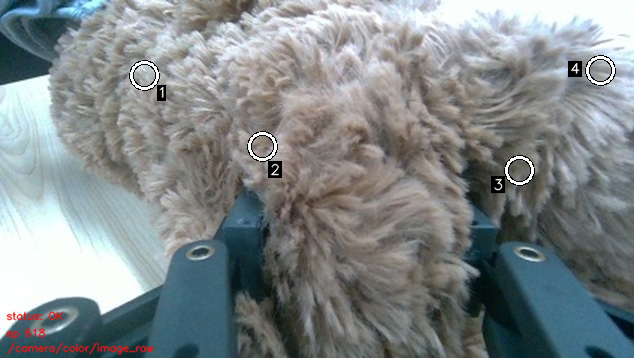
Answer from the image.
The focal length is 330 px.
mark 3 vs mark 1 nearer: mark 3
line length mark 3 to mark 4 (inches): 1.2
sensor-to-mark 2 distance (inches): 3.1
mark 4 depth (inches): 3.0
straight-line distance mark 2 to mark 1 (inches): 2.8
